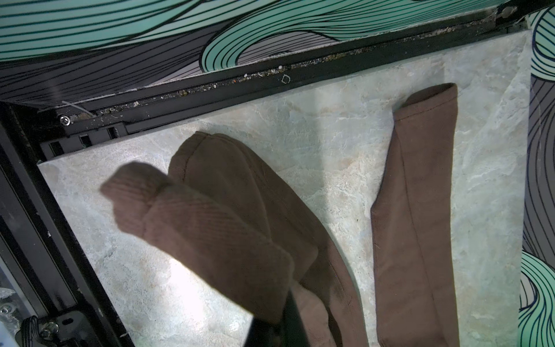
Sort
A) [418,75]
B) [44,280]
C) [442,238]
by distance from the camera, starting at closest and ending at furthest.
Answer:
[44,280], [418,75], [442,238]

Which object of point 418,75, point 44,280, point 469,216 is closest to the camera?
point 44,280

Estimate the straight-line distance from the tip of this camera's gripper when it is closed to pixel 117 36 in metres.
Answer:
0.202

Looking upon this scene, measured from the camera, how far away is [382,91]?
0.273 metres

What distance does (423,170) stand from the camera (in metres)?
0.290

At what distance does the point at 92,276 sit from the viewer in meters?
0.231

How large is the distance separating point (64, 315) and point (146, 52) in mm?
287

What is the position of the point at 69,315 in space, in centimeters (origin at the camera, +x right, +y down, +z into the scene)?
(-23.6, 14.7, 22.5)

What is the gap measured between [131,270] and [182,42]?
24.7 centimetres

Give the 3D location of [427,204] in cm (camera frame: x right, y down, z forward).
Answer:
(24.2, 3.8, 30.5)

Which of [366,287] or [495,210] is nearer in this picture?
[366,287]

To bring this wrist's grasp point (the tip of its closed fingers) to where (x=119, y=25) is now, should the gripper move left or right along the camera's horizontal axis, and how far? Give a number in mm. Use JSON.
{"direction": "left", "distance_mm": 110}

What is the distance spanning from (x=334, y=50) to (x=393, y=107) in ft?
0.393

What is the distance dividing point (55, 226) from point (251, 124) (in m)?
0.241

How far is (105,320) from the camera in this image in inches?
9.47

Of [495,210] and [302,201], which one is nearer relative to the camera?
[302,201]

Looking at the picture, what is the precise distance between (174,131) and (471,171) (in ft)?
1.547

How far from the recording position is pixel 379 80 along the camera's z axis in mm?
269

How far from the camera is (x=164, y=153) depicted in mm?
225

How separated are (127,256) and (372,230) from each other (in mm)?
342

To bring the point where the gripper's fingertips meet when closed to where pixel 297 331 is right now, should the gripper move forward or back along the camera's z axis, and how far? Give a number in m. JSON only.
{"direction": "back", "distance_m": 0.031}

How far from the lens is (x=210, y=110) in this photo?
0.778 feet

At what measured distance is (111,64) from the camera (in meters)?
0.184

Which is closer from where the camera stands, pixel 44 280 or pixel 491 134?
pixel 44 280

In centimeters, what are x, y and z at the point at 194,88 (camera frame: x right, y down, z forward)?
(-10.9, -11.7, 27.0)

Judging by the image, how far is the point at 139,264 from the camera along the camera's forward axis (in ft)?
0.785

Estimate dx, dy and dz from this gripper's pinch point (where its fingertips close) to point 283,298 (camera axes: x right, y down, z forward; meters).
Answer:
(0.005, -0.007, -0.017)
